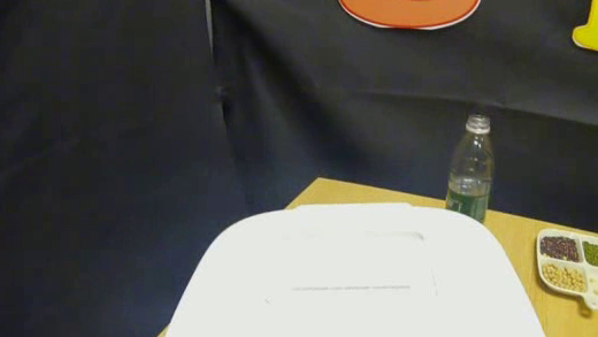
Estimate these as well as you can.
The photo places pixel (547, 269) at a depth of 405 millimeters.
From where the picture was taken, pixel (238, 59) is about 819 millimeters away.
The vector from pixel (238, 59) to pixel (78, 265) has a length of 599 millimeters.
